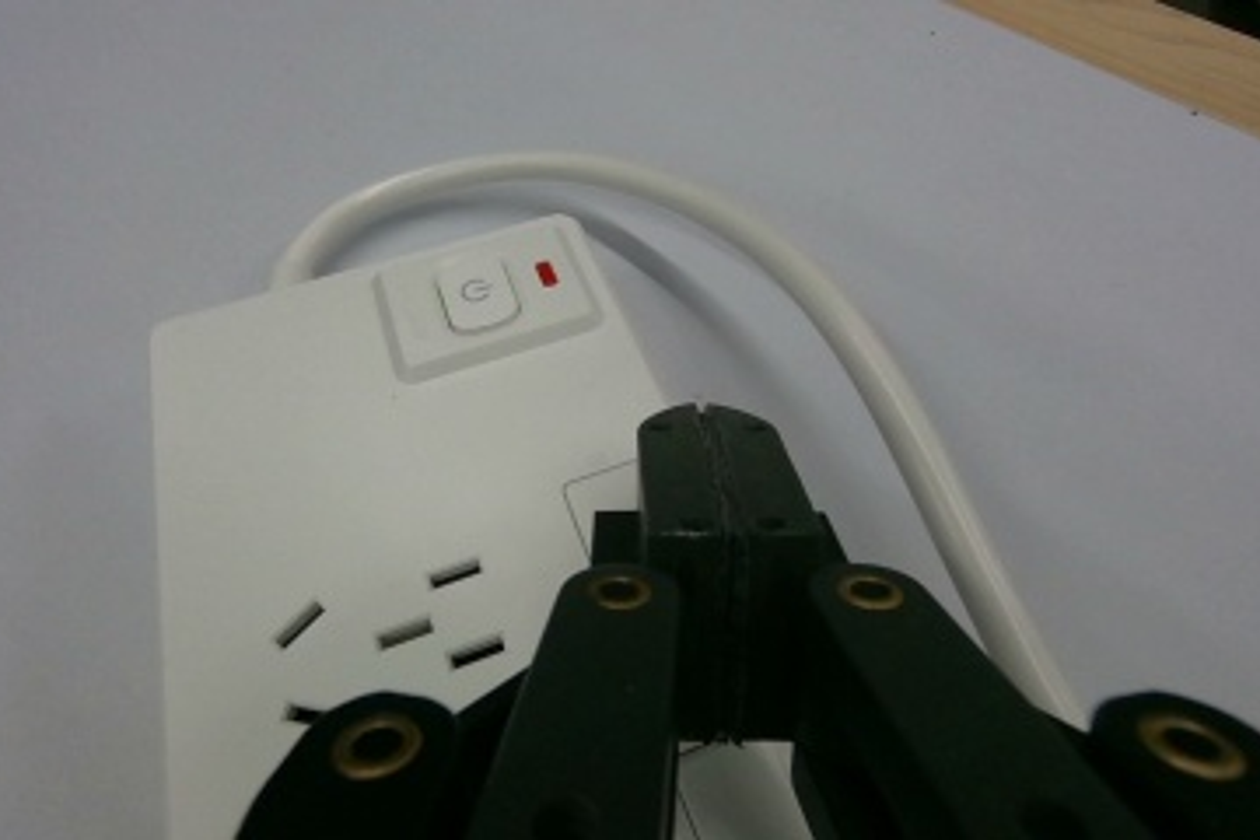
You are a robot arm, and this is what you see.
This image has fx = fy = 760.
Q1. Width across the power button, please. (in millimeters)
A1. 12 mm

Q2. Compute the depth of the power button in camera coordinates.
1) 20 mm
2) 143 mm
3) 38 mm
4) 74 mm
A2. 2)

